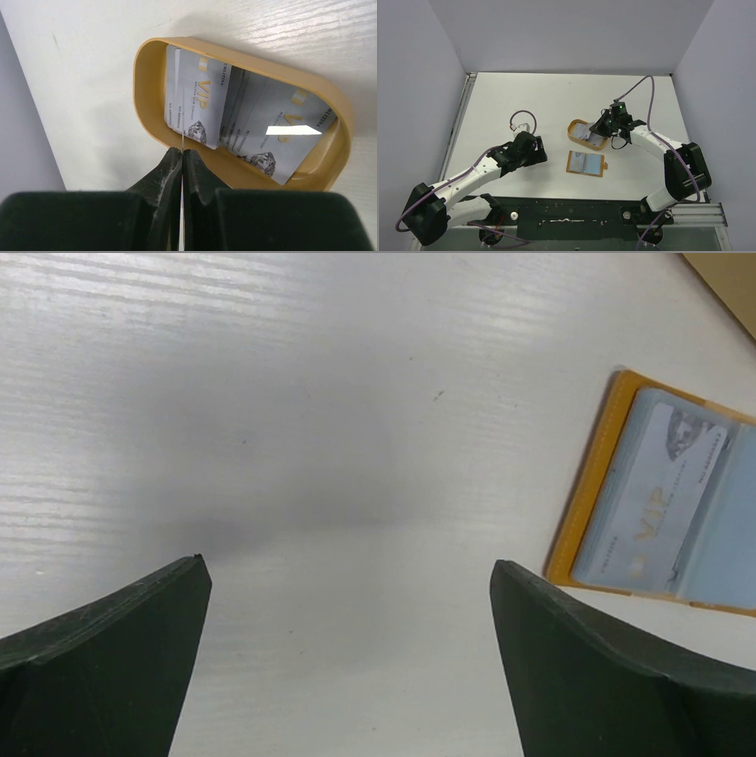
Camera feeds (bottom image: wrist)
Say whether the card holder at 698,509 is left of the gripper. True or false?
false

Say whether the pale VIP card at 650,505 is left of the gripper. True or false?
false

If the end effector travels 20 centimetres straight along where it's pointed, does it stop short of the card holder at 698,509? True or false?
false

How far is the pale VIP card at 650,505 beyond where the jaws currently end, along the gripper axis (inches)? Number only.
3.2

